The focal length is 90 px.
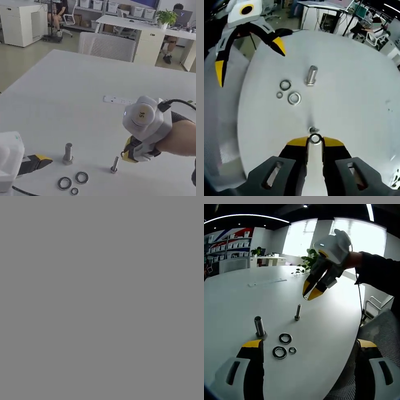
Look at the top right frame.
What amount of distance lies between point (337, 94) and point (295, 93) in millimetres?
125

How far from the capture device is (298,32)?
369mm

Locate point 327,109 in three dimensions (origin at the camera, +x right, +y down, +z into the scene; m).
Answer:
(0.068, 0.032, 0.228)

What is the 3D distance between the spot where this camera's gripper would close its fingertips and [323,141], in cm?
2.8

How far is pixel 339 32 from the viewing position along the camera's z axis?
4.593 ft

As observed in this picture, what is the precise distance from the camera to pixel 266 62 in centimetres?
27.6

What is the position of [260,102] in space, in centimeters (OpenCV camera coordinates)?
(-11.7, 1.1, 22.4)

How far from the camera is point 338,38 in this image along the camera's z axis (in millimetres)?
377

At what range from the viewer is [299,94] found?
0.239 meters

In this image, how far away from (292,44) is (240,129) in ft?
1.203

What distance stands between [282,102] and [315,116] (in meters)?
0.095

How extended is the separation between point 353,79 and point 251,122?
36.3 cm

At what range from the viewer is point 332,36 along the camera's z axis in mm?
378

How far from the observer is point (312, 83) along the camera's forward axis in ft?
0.794

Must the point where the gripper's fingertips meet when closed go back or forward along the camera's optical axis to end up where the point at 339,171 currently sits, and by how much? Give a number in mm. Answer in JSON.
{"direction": "back", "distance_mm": 83}

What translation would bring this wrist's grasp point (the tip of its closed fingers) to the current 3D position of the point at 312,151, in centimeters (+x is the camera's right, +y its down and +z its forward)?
(0.3, 7.1, 6.2)

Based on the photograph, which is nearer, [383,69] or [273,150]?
[273,150]

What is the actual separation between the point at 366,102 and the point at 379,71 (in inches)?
10.75

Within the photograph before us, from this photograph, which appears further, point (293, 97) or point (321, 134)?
point (293, 97)

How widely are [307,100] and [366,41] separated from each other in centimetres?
229.3

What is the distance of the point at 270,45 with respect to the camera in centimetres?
16.9

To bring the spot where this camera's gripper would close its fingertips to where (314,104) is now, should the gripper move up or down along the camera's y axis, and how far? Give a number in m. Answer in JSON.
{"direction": "up", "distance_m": 0.046}

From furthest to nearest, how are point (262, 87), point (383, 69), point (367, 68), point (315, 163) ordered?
point (383, 69) > point (367, 68) > point (262, 87) > point (315, 163)

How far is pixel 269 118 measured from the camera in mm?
210

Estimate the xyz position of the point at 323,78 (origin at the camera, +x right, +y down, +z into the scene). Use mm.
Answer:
(68, -61, 263)

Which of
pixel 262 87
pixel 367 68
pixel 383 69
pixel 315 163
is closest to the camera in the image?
pixel 315 163

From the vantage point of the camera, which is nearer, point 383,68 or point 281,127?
point 281,127
